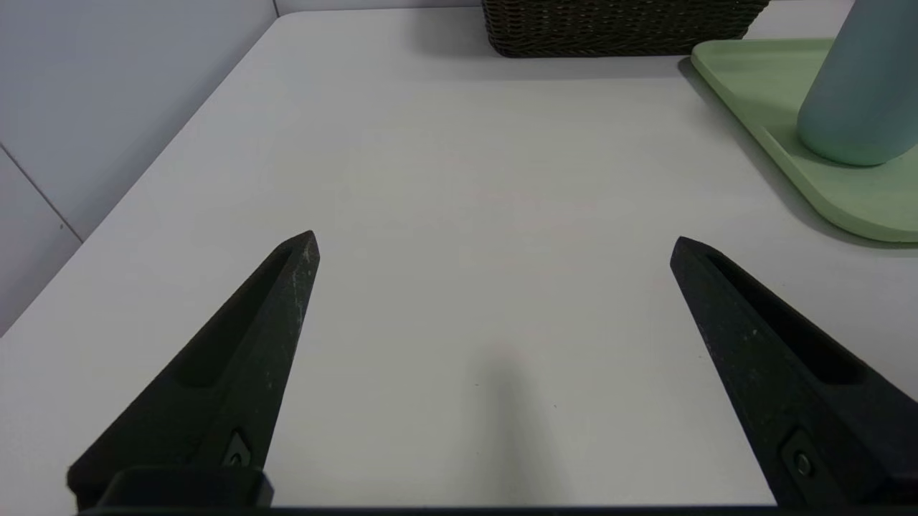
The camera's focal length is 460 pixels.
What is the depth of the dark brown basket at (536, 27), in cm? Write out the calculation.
Actual size: about 23.6 cm
Edges: (487, 28), (746, 28)
Size in pixels = 746 - 487 = 259 px
Distance = focal length * actual size / size in pixels = 460 * 23.6 / 259 = 41.9 cm
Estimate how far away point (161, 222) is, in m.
0.28
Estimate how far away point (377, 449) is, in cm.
17.8
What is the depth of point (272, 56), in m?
0.47
